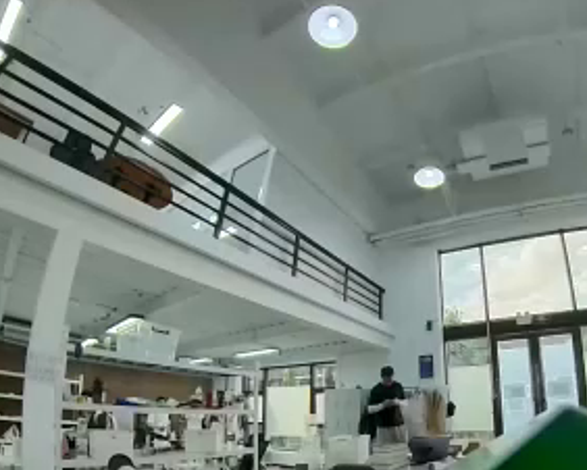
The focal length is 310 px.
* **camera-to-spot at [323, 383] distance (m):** 6.73
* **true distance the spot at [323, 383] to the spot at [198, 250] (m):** 4.93
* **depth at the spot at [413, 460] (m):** 1.80
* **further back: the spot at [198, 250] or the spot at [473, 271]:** spot at [473, 271]
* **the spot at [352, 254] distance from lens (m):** 6.28
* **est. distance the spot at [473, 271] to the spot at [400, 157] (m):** 2.70
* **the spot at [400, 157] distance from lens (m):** 6.15
